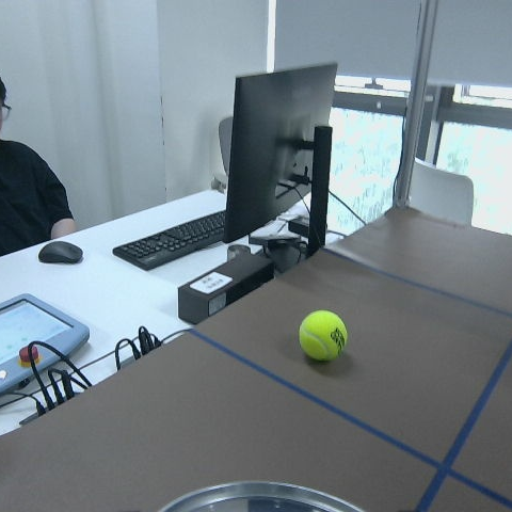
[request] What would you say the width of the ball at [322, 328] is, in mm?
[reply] about 67 mm
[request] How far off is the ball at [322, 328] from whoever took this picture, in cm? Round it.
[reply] about 68 cm
